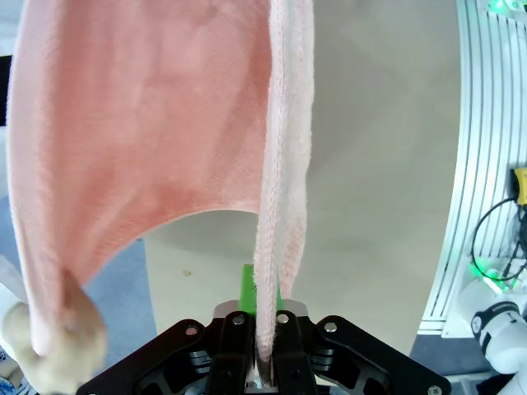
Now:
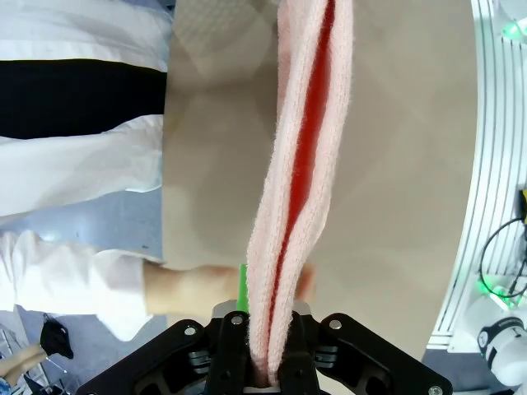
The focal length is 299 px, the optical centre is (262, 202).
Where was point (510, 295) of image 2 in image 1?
[505, 278]
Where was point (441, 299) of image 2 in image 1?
[430, 284]
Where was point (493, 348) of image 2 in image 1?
[487, 334]
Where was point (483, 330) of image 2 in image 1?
[477, 315]
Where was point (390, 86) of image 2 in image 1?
[366, 63]
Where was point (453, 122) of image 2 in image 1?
[435, 98]
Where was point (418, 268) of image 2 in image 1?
[404, 252]
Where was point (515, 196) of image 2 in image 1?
[506, 175]
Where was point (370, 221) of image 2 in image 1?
[351, 204]
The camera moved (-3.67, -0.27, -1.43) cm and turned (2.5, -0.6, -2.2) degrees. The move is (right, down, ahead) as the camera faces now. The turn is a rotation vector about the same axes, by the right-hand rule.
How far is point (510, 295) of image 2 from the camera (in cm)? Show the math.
Match in image 1: (505, 278)
Lens distortion: too large to triangulate
Depth ≈ 52.8 cm
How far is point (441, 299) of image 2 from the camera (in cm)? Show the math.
Match in image 1: (430, 284)
Lens distortion: too large to triangulate
Depth ≈ 49.5 cm
